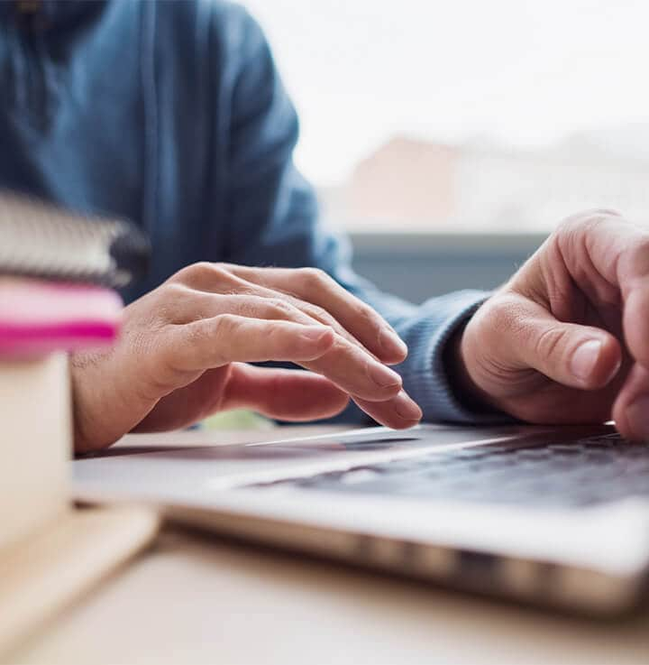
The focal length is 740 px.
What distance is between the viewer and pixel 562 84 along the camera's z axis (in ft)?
4.23

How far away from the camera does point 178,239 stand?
2.84 feet

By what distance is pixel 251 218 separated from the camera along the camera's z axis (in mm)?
885

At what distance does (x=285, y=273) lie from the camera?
50 cm

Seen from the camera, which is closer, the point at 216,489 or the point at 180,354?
the point at 216,489

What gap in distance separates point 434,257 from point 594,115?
0.40 metres

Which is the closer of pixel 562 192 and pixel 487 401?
pixel 487 401

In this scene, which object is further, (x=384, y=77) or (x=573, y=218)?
(x=384, y=77)

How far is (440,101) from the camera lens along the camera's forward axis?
1.31 meters

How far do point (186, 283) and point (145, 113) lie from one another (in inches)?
18.0

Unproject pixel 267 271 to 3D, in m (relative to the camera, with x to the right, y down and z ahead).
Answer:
(-0.04, -0.04, 0.51)

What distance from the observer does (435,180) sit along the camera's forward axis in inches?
54.2

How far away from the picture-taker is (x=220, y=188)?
89 centimetres

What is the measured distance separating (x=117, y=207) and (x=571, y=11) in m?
0.90

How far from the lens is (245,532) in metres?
0.20

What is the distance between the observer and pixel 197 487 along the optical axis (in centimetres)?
24

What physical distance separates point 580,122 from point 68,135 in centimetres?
92

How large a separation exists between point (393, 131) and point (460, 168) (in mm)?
150

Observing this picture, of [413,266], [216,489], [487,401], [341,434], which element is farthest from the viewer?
[413,266]

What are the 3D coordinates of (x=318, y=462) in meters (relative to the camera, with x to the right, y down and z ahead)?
(0.00, 0.05, 0.30)

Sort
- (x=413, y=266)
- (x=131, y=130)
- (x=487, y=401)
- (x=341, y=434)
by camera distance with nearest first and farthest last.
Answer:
(x=341, y=434) < (x=487, y=401) < (x=131, y=130) < (x=413, y=266)

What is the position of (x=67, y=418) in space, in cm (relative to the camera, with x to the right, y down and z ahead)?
(-8, 3, 21)

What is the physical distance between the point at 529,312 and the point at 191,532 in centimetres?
31
